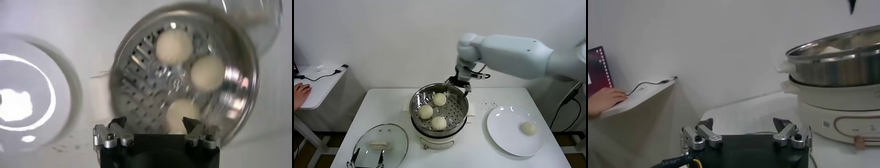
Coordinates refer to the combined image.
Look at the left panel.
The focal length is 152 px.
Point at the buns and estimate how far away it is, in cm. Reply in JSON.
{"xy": [174, 46], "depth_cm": 29.4}
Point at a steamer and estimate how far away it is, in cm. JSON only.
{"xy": [141, 77], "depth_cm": 33.7}
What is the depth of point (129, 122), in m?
0.35
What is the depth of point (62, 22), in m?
0.42
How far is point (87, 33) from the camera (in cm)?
43.5
